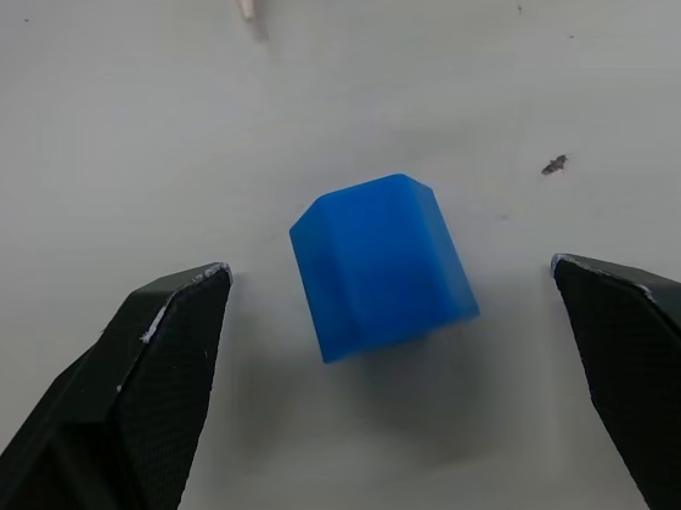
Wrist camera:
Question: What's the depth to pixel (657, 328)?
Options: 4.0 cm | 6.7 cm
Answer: 6.7 cm

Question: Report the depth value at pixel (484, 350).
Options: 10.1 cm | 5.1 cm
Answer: 10.1 cm

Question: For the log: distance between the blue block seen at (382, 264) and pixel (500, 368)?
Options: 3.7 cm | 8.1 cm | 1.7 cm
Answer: 3.7 cm

